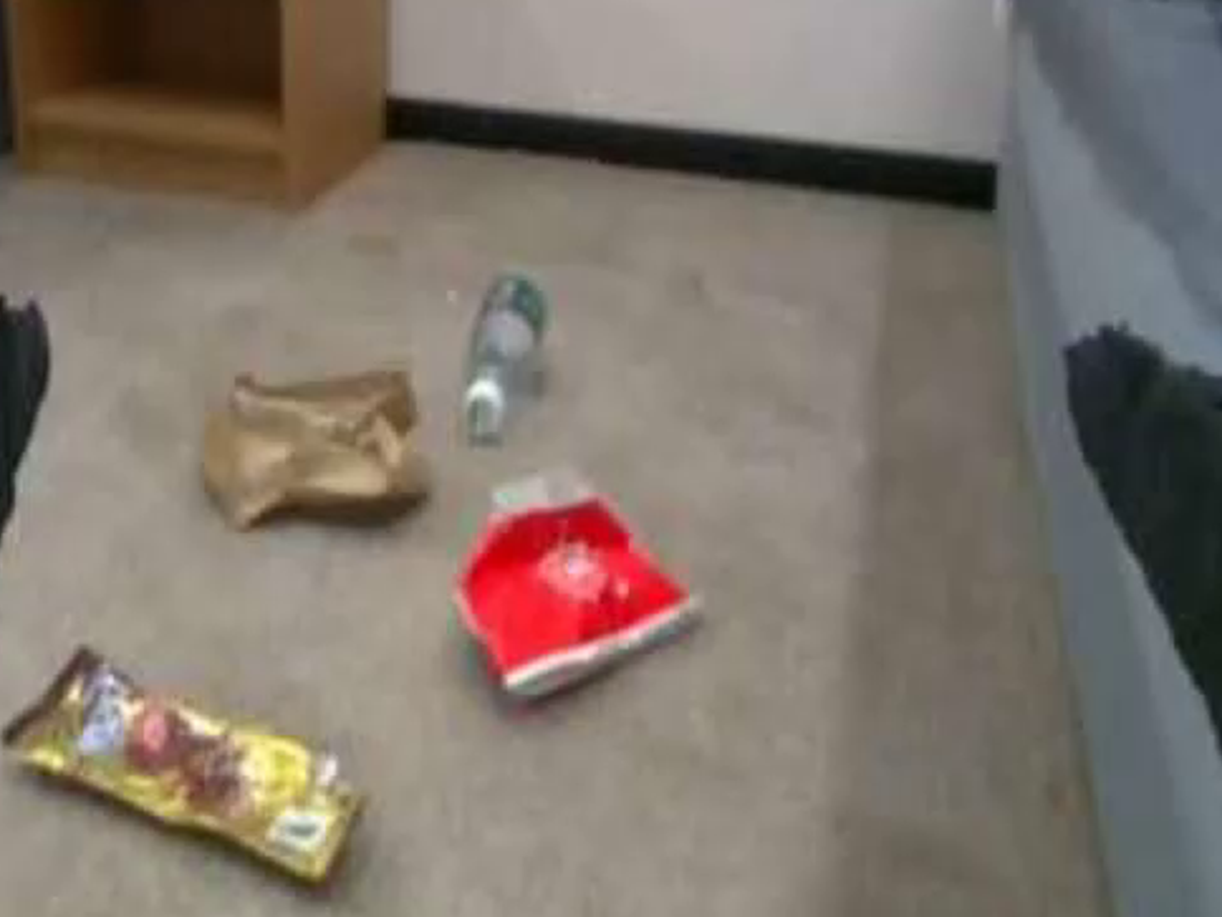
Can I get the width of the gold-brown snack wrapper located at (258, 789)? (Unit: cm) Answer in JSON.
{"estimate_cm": 6.2}

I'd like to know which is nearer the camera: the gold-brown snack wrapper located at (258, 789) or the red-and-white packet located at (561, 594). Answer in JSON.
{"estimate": "gold-brown snack wrapper"}

